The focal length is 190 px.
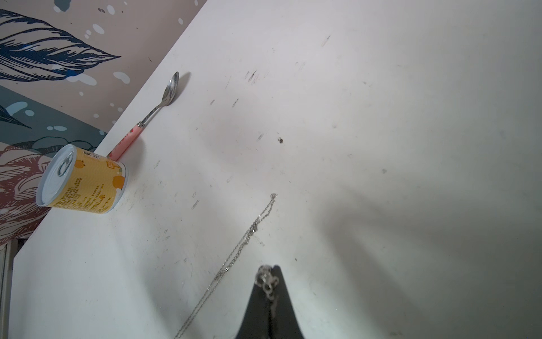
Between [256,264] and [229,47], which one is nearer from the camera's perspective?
[256,264]

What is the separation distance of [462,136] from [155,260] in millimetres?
281

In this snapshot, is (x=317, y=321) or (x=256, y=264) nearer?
(x=317, y=321)

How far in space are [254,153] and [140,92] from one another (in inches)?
11.78

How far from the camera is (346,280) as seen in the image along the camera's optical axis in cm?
12.4

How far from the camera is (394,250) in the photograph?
0.119 meters

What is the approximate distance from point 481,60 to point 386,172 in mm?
98

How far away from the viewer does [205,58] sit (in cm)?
29.2

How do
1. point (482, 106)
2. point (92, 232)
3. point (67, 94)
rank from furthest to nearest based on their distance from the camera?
point (67, 94), point (92, 232), point (482, 106)

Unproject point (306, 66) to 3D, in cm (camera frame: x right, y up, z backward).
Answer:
(3.9, 9.9, -19.9)

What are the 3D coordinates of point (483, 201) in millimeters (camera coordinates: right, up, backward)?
(123, -18, -109)

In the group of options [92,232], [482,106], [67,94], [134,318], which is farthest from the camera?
[67,94]

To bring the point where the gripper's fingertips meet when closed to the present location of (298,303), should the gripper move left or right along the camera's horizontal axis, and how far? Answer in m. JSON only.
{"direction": "right", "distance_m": 0.019}

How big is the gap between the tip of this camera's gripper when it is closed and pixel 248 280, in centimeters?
6.8

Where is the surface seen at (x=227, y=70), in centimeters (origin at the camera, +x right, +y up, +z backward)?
(-5.7, 12.2, -25.8)

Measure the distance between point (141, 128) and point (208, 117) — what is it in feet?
0.448

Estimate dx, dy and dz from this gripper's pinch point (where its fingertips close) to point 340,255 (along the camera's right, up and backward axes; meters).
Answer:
(0.048, -0.005, -0.035)

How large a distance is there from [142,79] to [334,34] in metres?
0.404

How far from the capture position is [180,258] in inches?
7.39

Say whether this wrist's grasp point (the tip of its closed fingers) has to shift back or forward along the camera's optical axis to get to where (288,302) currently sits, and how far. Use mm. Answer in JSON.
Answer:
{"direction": "back", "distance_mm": 25}

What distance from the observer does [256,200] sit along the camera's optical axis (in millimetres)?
172

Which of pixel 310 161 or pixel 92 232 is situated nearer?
pixel 310 161

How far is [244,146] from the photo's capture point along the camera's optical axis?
0.200m

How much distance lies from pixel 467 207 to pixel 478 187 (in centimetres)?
1.3

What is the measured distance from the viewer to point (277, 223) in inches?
6.17

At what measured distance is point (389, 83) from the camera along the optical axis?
15.5cm

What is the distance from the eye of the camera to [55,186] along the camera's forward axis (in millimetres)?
228
